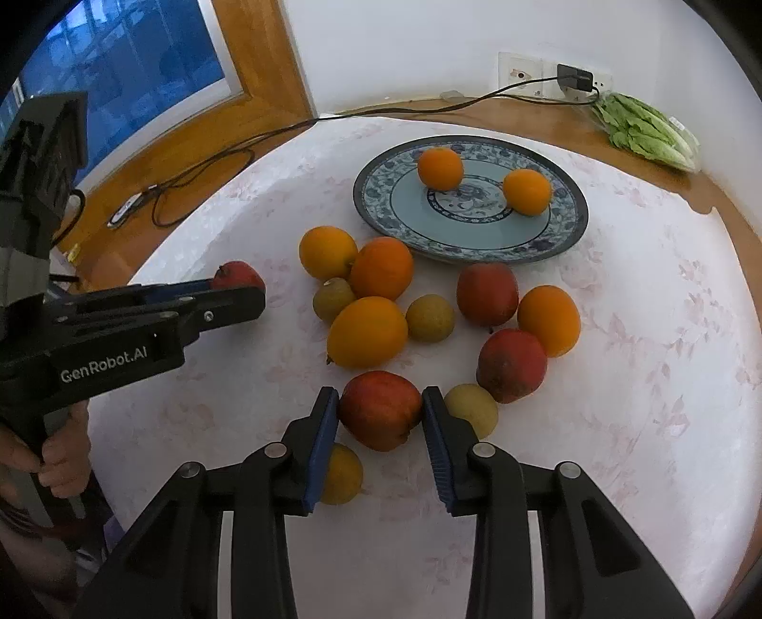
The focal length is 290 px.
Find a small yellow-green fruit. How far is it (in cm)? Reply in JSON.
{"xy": [429, 316], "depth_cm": 13.4}
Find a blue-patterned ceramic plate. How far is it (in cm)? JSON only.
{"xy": [466, 224], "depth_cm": 18.5}
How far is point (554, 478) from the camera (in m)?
0.063
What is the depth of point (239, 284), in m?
0.144
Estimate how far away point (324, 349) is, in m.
0.154
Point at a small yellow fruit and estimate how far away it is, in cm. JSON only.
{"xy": [342, 484], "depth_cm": 9.9}
